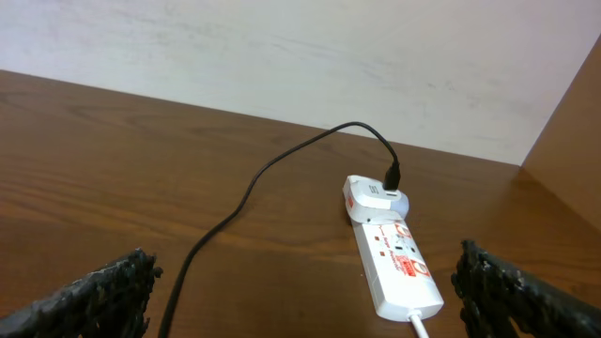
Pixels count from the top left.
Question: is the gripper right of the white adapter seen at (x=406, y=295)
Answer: Nope.

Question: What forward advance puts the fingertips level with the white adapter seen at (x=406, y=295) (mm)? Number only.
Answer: 127

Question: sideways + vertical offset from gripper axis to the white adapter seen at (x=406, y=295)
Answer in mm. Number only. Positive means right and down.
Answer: [96, 144]

